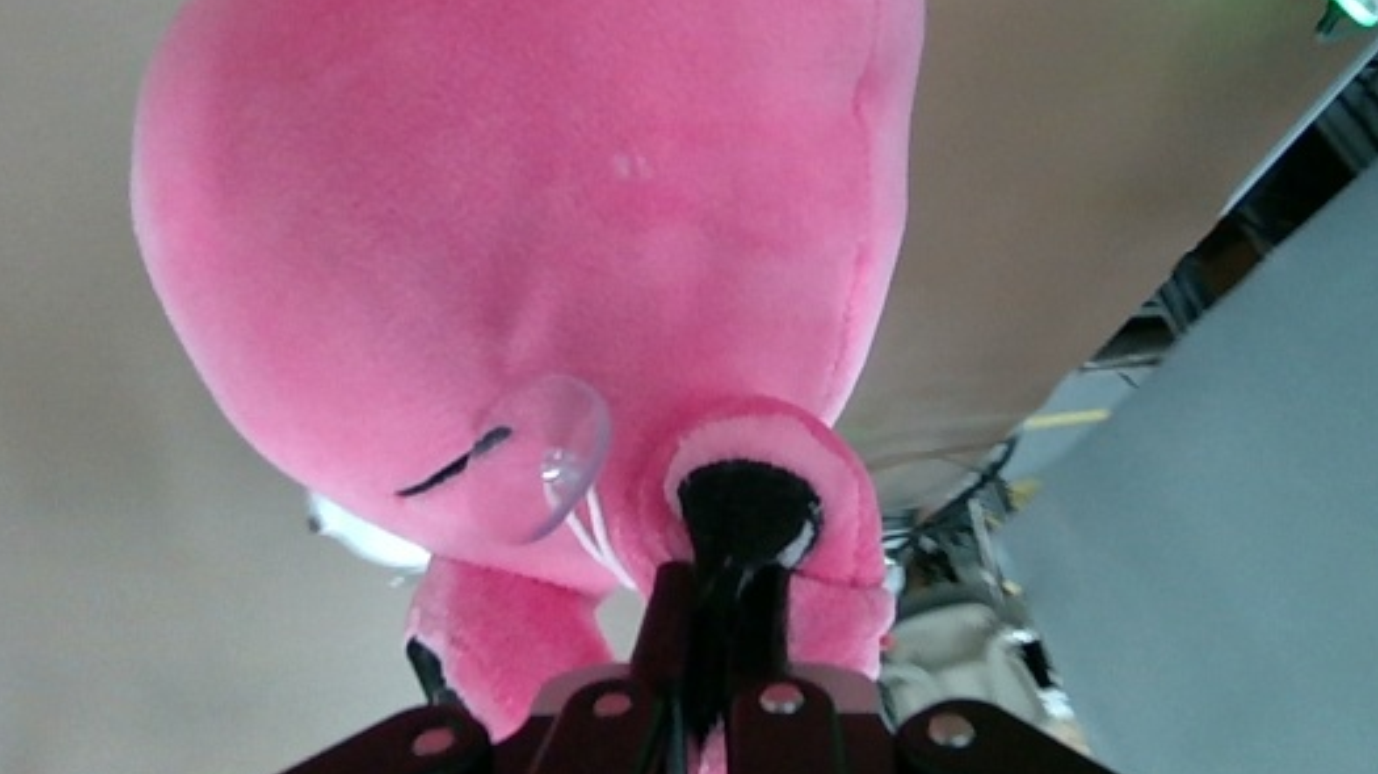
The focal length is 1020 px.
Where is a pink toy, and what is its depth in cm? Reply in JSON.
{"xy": [534, 174], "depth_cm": 19.2}
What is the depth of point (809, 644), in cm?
14.9
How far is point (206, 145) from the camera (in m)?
0.183
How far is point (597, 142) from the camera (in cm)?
19.4
